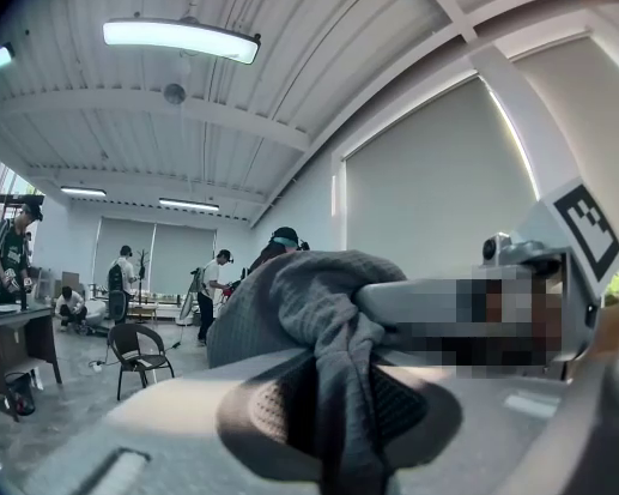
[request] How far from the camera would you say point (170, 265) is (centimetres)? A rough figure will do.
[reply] 393
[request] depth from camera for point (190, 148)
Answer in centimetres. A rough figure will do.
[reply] 218
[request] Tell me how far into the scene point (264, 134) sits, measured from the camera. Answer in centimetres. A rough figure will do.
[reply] 180
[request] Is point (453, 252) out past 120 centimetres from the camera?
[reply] Nope
